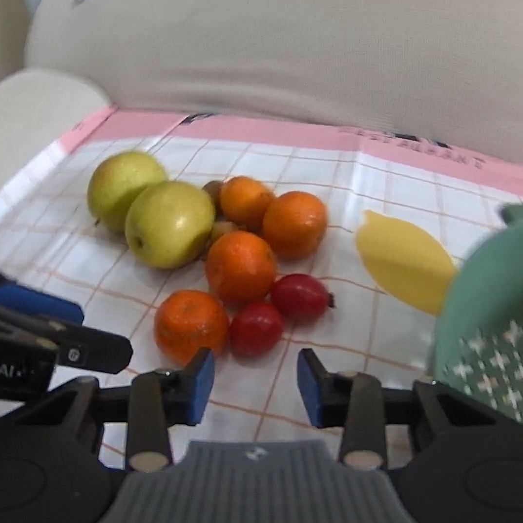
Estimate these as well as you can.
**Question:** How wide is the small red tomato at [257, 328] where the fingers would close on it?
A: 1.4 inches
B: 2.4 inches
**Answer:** A: 1.4 inches

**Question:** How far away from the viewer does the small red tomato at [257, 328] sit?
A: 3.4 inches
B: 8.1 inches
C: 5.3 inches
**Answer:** B: 8.1 inches

